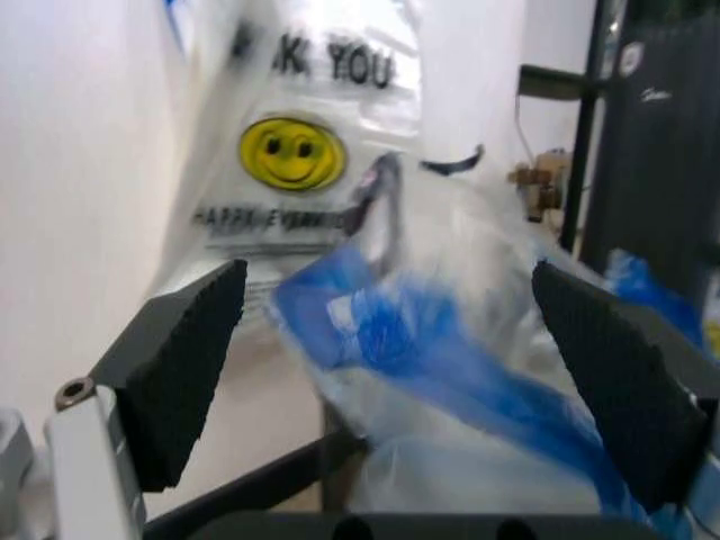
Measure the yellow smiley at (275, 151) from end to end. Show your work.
Real size ~ 12.1 cm
Endpoints: (239, 143), (343, 166)
Size in the image = sqrt((343 - 239)**2 + (166 - 143)**2) = 107 px
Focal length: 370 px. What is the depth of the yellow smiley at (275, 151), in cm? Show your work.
Depth = focal length * real size / size in the image = 370 * 12.1 / 107 = 41.8 cm
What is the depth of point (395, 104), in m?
0.460
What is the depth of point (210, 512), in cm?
45.2
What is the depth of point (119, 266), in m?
0.348
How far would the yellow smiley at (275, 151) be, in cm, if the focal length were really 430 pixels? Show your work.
Depth = focal length * real size / size in the image = 430 * 12.1 / 107 = 48.6 cm
